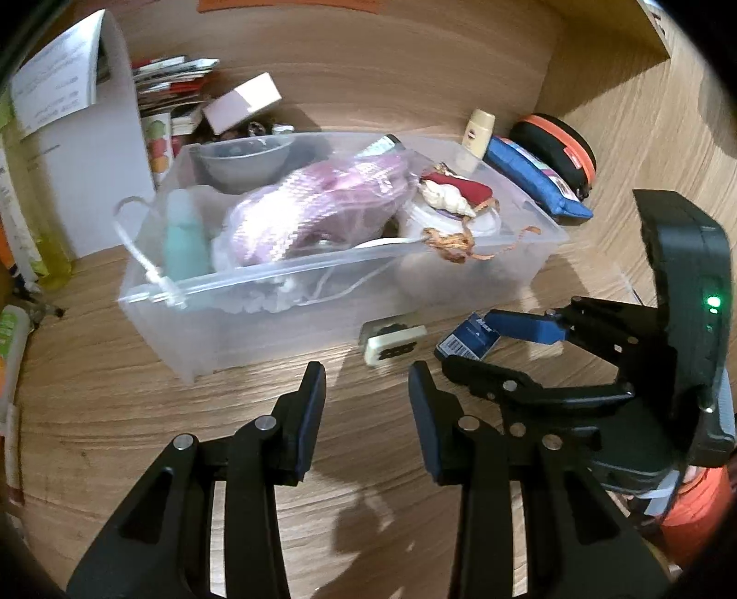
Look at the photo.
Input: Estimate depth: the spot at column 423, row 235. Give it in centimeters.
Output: That's 11.7 centimeters.
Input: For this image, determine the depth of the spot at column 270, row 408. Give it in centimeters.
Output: 13.7 centimeters, roughly.
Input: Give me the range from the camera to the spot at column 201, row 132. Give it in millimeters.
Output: It's about 202 millimeters away.
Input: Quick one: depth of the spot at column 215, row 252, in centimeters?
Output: Roughly 13.1 centimeters from the viewpoint.
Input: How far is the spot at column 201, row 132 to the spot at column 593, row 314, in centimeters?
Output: 35.8 centimeters or so.
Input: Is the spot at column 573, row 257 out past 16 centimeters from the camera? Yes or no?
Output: yes
